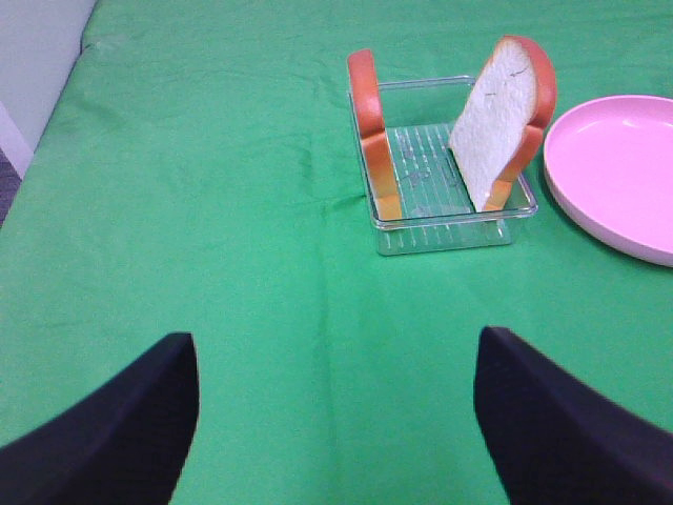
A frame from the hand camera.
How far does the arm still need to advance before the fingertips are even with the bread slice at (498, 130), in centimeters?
33.0 centimeters.
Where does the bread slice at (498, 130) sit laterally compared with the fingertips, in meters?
0.141 meters right.
